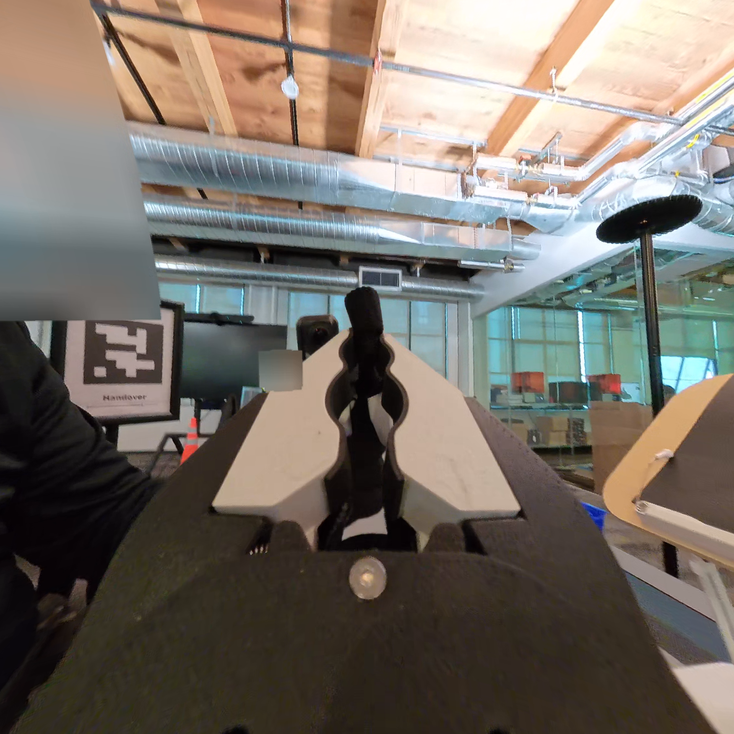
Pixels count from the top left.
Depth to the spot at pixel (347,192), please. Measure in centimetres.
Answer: Approx. 286.0 cm.
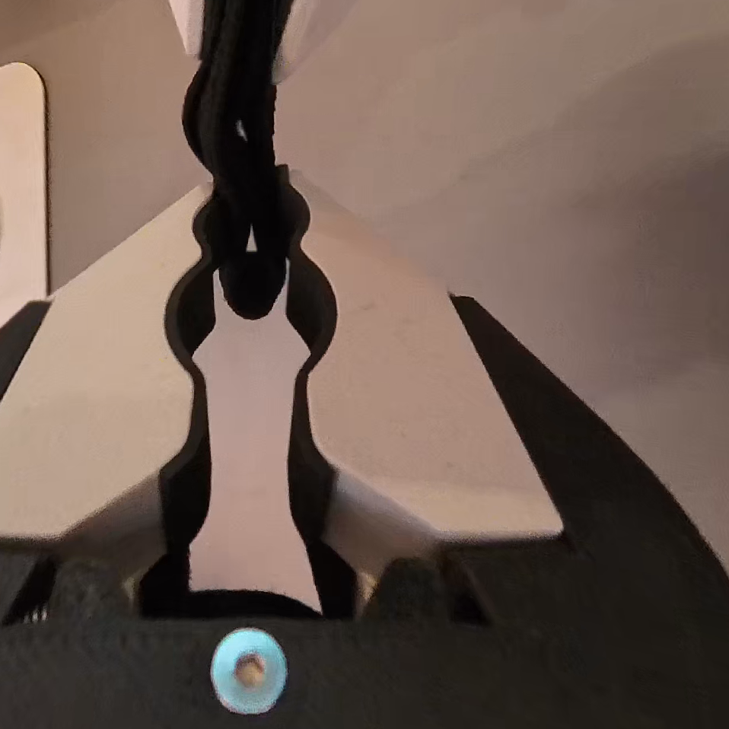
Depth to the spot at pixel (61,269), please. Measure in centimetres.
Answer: Approx. 36.3 cm.
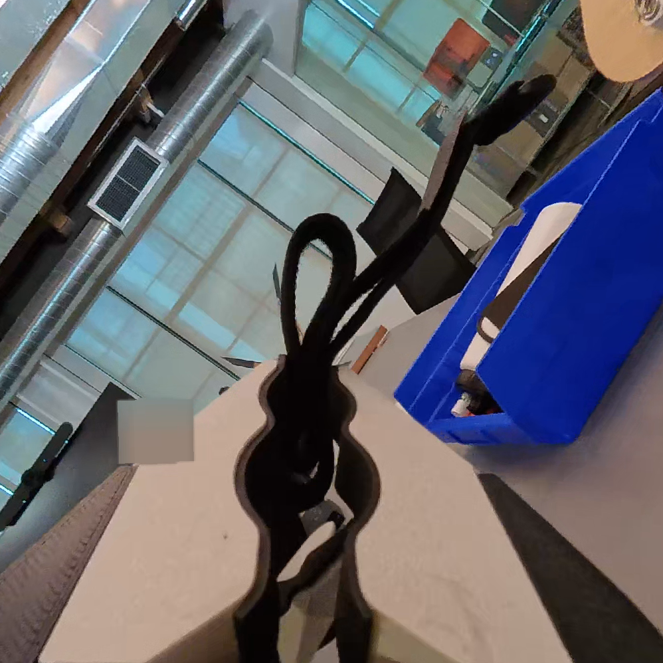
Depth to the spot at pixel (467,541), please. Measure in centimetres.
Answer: Approx. 7.8 cm.
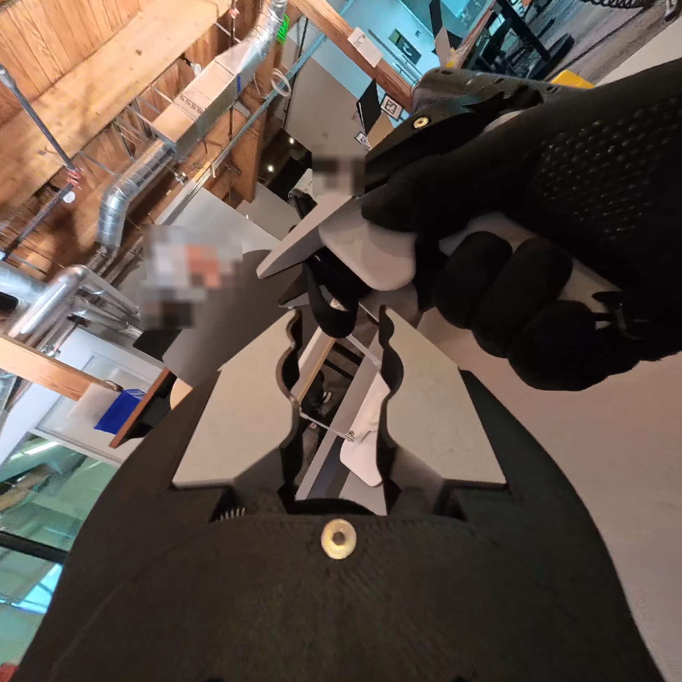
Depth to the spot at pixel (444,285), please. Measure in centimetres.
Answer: Approx. 12.8 cm.
